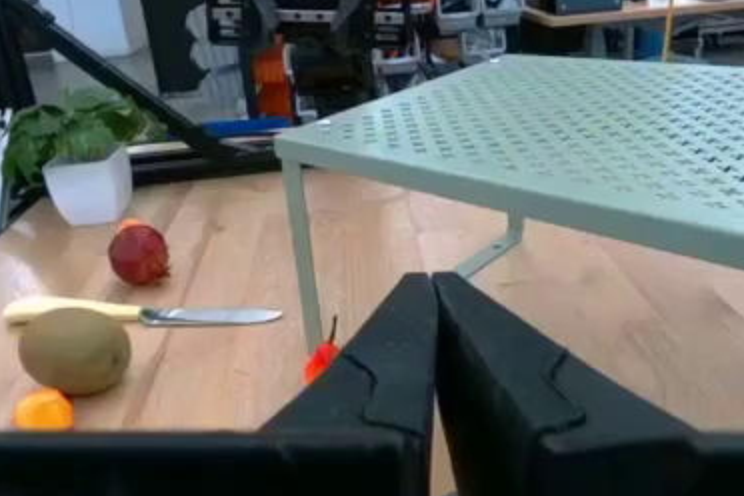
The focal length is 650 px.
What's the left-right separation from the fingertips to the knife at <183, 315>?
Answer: 0.145 meters to the left.
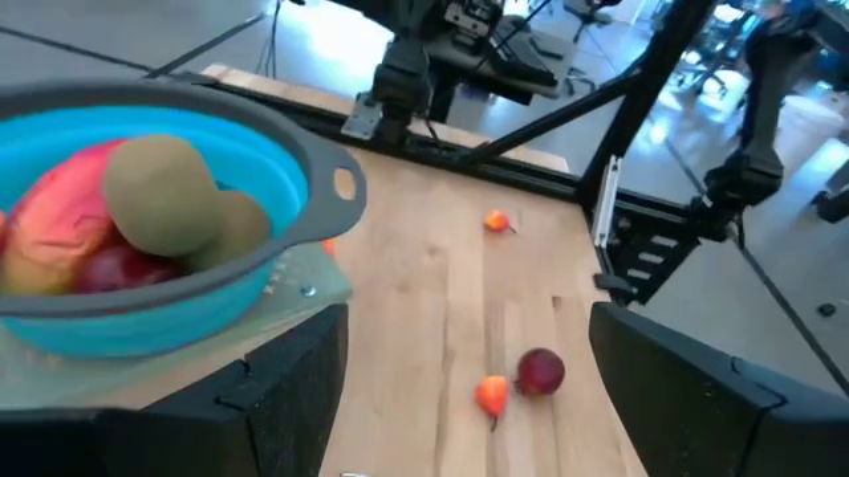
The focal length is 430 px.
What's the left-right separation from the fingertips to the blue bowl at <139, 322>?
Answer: 0.138 meters to the left.
